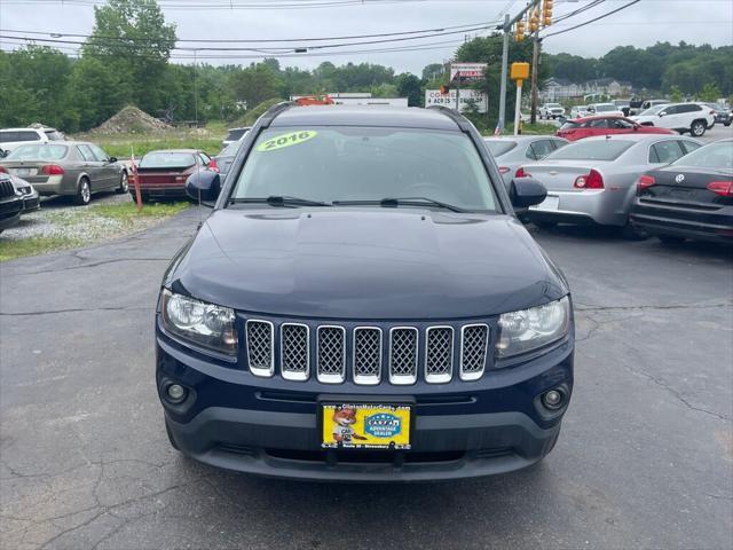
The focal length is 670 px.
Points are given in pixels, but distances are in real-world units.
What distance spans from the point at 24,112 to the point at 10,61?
13.8 m

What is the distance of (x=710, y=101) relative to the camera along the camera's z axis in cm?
6631

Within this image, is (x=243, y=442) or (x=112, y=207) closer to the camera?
(x=243, y=442)

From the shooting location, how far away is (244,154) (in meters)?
4.15

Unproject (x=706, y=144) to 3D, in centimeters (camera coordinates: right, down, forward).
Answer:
(486, -186, 953)

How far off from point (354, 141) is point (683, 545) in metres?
2.81

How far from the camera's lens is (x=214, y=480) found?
3.35 meters

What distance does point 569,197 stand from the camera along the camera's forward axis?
32.0 feet

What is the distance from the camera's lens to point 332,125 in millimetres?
4336

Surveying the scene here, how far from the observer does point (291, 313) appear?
8.52 ft

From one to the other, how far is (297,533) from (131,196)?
1628 centimetres

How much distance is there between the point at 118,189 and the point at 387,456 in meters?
17.3

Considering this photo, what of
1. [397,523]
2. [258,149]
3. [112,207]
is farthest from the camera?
[112,207]

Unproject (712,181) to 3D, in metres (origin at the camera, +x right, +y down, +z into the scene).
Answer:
(4.31, -1.16, 8.27)

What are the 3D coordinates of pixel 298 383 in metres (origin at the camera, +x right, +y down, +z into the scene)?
(-0.26, 0.42, 2.58)

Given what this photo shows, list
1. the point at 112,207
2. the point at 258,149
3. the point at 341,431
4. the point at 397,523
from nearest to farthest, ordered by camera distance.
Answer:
the point at 341,431, the point at 397,523, the point at 258,149, the point at 112,207

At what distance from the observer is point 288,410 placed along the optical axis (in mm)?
2570

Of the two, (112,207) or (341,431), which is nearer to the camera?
(341,431)

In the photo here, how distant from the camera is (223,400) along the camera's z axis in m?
2.64

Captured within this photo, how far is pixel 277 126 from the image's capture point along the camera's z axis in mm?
4391

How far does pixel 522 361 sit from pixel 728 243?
268 inches

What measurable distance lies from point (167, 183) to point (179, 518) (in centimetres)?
1313
